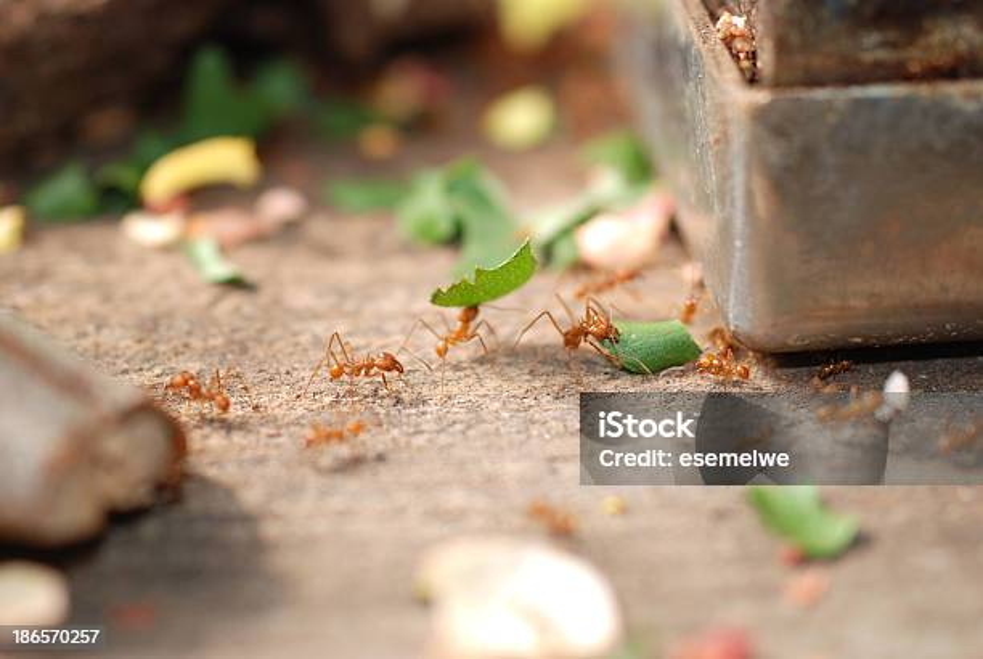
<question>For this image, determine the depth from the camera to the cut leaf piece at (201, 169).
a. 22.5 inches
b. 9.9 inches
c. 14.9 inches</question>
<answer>b. 9.9 inches</answer>
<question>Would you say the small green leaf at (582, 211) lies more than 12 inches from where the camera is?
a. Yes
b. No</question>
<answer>b. No</answer>
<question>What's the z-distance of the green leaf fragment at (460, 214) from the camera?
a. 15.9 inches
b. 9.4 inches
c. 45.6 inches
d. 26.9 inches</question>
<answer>b. 9.4 inches</answer>
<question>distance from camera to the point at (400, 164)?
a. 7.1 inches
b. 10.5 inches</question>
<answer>b. 10.5 inches</answer>
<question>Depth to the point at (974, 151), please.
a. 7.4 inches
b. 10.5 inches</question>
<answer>a. 7.4 inches</answer>
